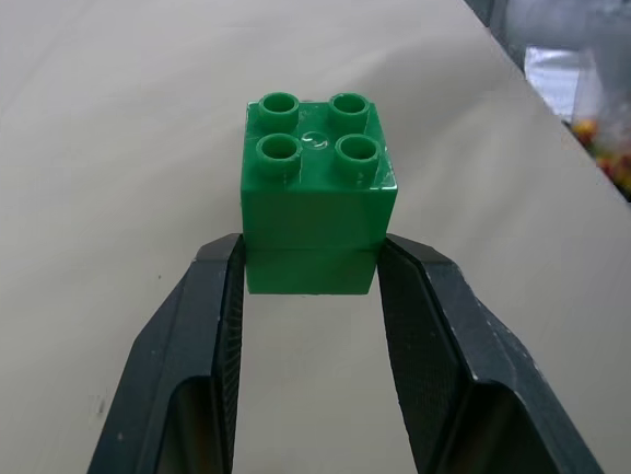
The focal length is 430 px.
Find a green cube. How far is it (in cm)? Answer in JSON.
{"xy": [318, 178], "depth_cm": 9.2}
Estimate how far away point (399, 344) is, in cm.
8.6
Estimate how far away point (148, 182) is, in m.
0.276
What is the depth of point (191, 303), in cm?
7.0
